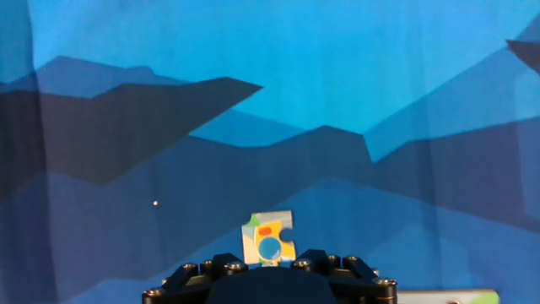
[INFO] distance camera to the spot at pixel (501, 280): 303 mm
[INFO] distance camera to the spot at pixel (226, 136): 295 mm
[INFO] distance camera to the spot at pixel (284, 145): 294 mm
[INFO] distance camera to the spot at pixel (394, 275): 305 mm
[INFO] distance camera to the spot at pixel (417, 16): 278 mm
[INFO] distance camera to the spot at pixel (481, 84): 283 mm
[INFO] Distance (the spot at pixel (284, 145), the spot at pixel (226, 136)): 46 mm
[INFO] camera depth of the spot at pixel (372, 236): 302 mm
